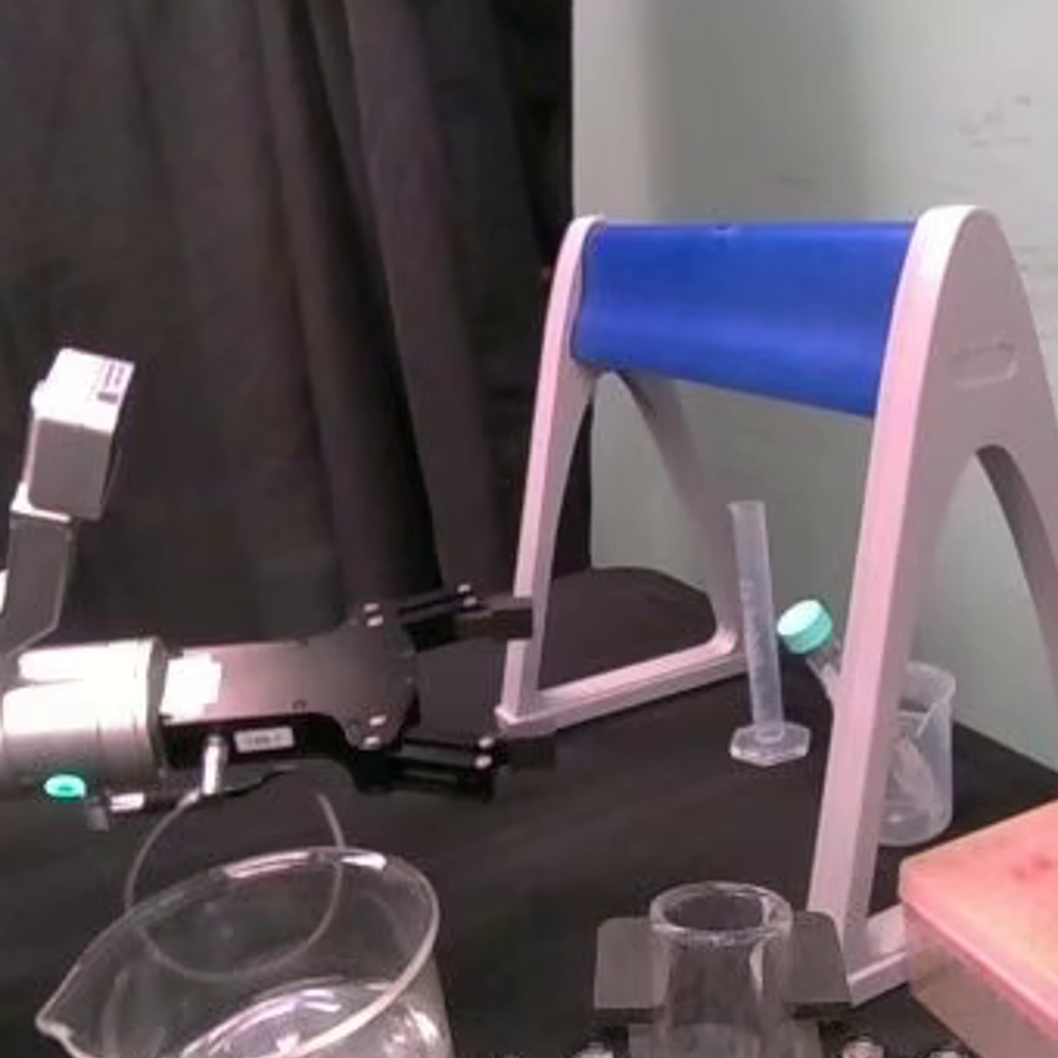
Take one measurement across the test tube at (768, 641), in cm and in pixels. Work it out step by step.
Actual size ≈ 11.7 cm
Endpoints: (767, 536), (770, 763)
Size in the image = √((770 - 767)² + (763 - 536)²) = 227 px
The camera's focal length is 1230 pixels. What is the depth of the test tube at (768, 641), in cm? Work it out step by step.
Distance from the camera = focal length · actual size / size in the image = 1230 · 11.7 / 227 = 63.4 cm
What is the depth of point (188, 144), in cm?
117.7
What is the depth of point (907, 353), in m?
0.404
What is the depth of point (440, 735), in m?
0.458
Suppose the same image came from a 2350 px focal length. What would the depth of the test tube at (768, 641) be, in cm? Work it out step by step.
Distance from the camera = focal length · actual size / size in the image = 2350 · 11.7 / 227 = 121.1 cm
